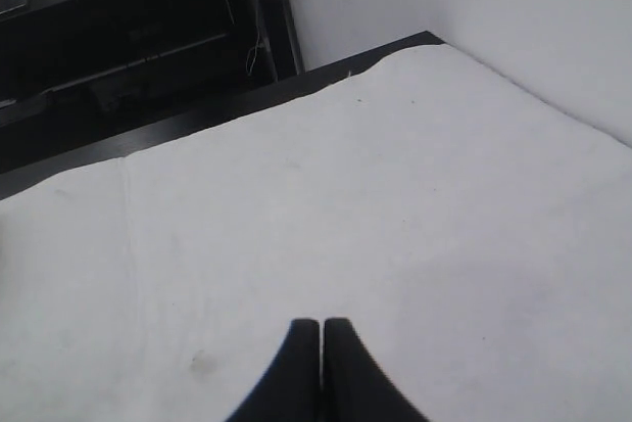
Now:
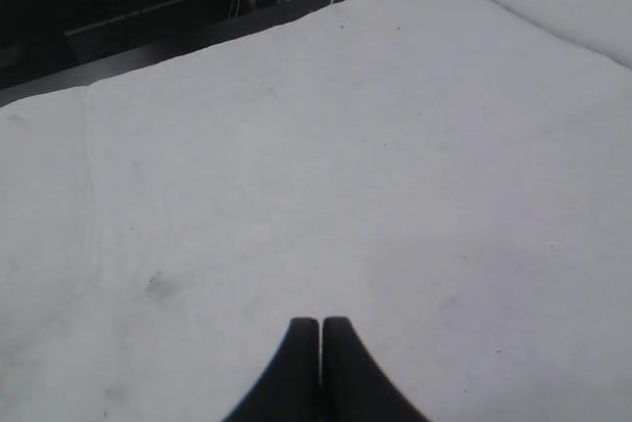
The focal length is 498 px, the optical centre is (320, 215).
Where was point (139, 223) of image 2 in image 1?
[179, 298]
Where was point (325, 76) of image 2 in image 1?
[345, 150]
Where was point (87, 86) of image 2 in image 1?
[124, 158]
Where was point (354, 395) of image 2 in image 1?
on the gripper
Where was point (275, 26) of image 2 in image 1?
[297, 98]
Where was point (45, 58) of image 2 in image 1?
[69, 106]
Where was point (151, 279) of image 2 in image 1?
[193, 356]
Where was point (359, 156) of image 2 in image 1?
[381, 233]
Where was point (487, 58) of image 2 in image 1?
[497, 134]
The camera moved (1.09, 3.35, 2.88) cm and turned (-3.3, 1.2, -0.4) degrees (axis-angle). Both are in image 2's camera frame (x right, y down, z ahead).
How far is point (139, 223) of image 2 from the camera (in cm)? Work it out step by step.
In image 1: (179, 298)
Lens distortion: small
Corrected for the turn = (179, 298) rotated by (3.3, -1.2, 0.4) degrees = (168, 268)
Parallax in y = 268 - 223 = 45 px
Pixels from centre = 268 - 215 = 53 px
Depth = (focal length · move down - pixels from centre · move ahead) / parallax = (498 · 3.35 - 53 · 2.88) / 45 = (1668.3 - 152.64) / 45 = 1515.66 / 45 = 33.7 cm
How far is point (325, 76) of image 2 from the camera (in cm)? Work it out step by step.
In image 1: (345, 150)
Lens distortion: small
Corrected for the turn = (345, 150) rotated by (3.3, -1.2, 0.4) degrees = (335, 121)
Parallax in y = 121 - 76 = 45 px
Pixels from centre = 121 - 215 = -94 px
Depth = (focal length · move down - pixels from centre · move ahead) / parallax = (498 · 3.35 - (-94) · 2.88) / 45 = (1668.3 - (-270.72)) / 45 = 1939.02 / 45 = 43.1 cm
